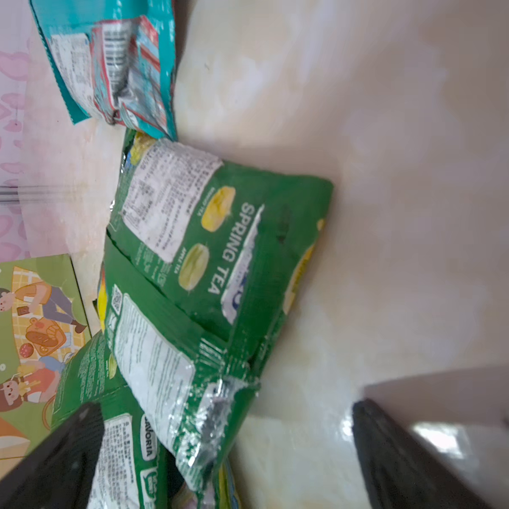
With respect to the fingers, the green packet at (130, 471) is located on the left.
The side offset from the fingertips to the teal packet at (107, 41) works out to 51mm to the left.
The axial distance from the jaws to the green packet at (130, 471) is 25mm.
To be level with the teal packet at (107, 41), the gripper must still advance 94mm.
